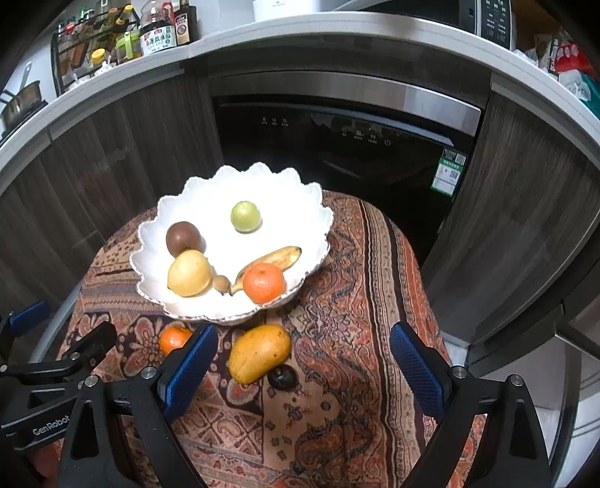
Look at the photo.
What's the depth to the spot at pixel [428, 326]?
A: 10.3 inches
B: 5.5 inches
A

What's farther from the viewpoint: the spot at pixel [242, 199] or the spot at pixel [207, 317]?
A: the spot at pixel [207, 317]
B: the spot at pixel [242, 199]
B

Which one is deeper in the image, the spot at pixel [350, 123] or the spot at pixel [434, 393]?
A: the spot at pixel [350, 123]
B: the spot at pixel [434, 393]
A

